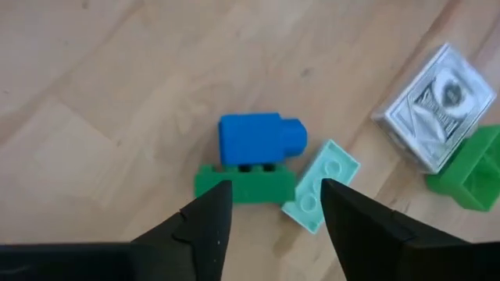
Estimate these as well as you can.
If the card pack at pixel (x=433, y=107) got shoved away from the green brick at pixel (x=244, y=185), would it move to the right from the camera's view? Yes.
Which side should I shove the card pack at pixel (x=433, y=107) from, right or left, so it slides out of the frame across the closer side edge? Left.
